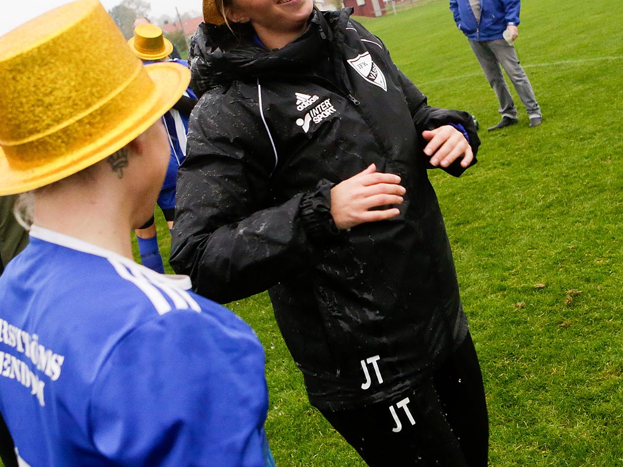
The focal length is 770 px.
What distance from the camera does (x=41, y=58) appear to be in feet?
4.33

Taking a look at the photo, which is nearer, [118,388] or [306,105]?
[118,388]

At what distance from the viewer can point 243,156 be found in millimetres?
2166

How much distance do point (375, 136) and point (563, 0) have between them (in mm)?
24052

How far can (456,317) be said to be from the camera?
97.0 inches

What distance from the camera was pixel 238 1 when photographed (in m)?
2.31

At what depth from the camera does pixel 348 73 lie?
2301 mm

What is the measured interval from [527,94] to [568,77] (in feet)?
9.00

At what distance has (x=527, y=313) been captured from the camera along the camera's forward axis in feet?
16.6

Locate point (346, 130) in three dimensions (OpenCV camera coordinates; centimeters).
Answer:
(10, -30, 221)

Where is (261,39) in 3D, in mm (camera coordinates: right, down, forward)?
(-154, -606, 2398)

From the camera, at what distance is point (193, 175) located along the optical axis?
2.17m

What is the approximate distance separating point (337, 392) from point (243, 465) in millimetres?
1088

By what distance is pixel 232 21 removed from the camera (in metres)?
2.36

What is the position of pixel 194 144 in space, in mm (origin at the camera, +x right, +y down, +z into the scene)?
(-331, -255, 2210)

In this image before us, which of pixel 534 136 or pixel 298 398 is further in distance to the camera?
pixel 534 136

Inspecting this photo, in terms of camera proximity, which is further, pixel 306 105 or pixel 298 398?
pixel 298 398

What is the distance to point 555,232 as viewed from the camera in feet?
20.4

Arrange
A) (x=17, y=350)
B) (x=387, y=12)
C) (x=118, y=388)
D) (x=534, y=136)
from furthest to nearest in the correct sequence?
1. (x=387, y=12)
2. (x=534, y=136)
3. (x=17, y=350)
4. (x=118, y=388)

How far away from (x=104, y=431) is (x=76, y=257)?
1.08 ft

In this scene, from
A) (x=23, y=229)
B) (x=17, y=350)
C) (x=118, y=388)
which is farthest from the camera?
(x=23, y=229)

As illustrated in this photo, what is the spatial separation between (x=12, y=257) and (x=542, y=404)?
8.97ft

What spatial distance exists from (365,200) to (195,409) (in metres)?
0.93
